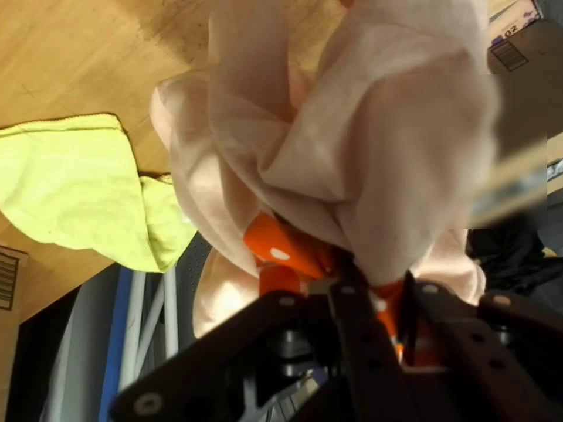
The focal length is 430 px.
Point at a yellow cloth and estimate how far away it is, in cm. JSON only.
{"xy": [54, 167], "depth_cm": 45.7}
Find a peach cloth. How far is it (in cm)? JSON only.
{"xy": [348, 150], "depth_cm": 14.2}
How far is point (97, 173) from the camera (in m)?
0.476
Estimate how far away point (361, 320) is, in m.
0.105
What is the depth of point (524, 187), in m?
0.900
